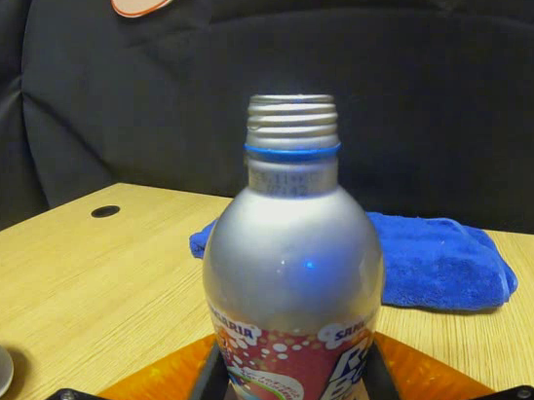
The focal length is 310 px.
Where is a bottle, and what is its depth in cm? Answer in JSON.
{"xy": [291, 256], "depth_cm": 8.1}
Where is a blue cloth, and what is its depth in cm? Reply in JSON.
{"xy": [447, 271], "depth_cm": 25.2}
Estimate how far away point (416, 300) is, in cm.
25.5
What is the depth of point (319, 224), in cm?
8.5
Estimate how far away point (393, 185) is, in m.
0.39
